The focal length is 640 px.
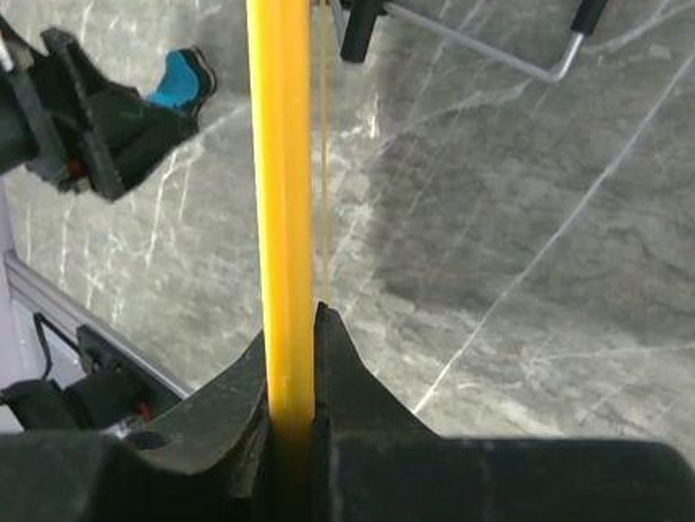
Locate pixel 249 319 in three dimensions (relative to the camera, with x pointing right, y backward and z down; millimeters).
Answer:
(-81, -528, 48)

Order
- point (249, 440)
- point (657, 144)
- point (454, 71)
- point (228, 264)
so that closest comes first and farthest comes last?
point (249, 440) < point (657, 144) < point (454, 71) < point (228, 264)

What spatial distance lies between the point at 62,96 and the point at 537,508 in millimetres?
370

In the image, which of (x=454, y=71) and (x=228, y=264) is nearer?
(x=454, y=71)

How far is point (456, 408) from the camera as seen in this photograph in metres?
0.413

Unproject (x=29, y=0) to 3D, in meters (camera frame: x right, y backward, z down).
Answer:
(-0.304, -0.587, -0.249)

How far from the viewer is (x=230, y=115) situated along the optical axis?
1.503ft

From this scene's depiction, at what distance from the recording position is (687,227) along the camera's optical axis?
0.940ft

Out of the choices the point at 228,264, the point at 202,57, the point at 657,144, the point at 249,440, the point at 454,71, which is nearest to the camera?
the point at 249,440

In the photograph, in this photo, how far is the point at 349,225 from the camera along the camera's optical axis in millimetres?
418

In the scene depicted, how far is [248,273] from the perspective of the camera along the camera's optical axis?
509 millimetres

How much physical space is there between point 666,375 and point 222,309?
1.158ft

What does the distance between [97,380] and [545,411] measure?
0.491 meters

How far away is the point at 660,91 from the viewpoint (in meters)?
0.274

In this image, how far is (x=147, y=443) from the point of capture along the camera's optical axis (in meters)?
0.070

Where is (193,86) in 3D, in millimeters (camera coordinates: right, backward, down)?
(-110, -445, -124)

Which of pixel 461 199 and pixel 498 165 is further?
pixel 461 199

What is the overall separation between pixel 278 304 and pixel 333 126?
32.9 cm

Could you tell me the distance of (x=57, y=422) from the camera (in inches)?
24.17

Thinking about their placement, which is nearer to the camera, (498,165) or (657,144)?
(657,144)

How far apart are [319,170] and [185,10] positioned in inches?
6.30

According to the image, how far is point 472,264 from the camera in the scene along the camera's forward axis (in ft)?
1.202

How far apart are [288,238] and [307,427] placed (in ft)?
0.092
